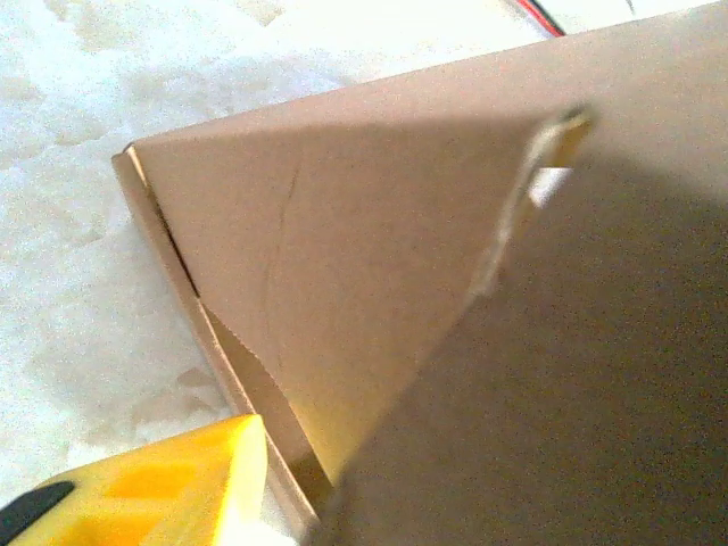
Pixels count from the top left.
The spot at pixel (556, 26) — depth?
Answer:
about 0.345 m
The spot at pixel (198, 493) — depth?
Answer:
about 0.062 m
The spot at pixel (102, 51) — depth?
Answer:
about 0.203 m
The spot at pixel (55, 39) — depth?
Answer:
about 0.197 m
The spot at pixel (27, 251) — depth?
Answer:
about 0.168 m
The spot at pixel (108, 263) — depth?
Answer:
about 0.178 m
